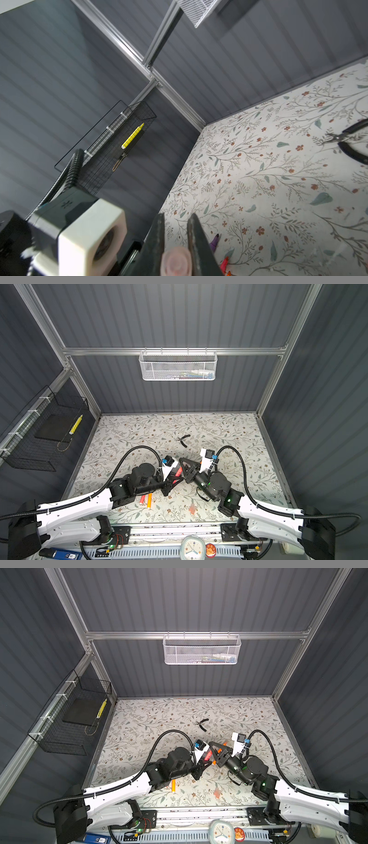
distance from camera to the cap at <176, 263>	6.2 centimeters
distance from camera to point <341, 89>	39.2 centimeters
distance from camera to point <109, 244>	9.8 centimeters
distance from camera to point <21, 230>	13.1 centimeters
distance from camera to point <32, 81>	56.0 centimeters
